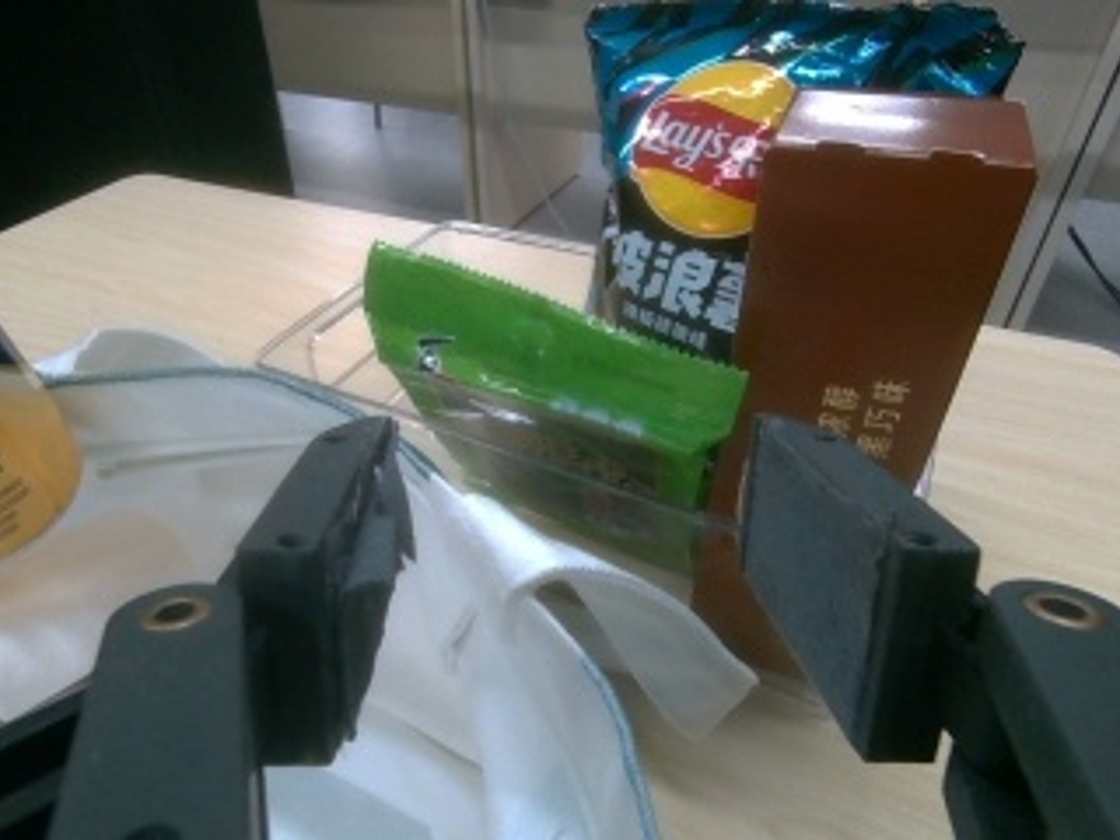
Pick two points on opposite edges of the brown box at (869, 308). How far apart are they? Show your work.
True size ≈ 5.1 cm
Opposite edges: (751, 290), (979, 326)
Apparent size = sqrt((979 - 751)^2 + (326 - 290)^2) = 231 px
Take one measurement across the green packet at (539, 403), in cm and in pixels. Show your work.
True size ≈ 10.7 cm
Opposite edges: (377, 342), (708, 467)
Apparent size = sqrt((708 - 377)^2 + (467 - 342)^2) = 354 px
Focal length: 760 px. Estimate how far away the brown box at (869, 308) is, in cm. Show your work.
Distance from the camera = focal length * true size / apparent size = 760 * 5.1 / 231 = 16.8 cm
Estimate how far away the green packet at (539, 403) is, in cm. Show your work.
Distance from the camera = focal length * true size / apparent size = 760 * 10.7 / 354 = 23.0 cm
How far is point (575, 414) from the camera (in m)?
0.216
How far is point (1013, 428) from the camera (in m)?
0.385
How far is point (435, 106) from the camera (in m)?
1.756
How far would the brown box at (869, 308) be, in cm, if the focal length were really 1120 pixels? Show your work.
Distance from the camera = focal length * true size / apparent size = 1120 * 5.1 / 231 = 24.7 cm
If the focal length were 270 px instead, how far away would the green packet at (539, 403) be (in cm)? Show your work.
Distance from the camera = focal length * true size / apparent size = 270 * 10.7 / 354 = 8.2 cm
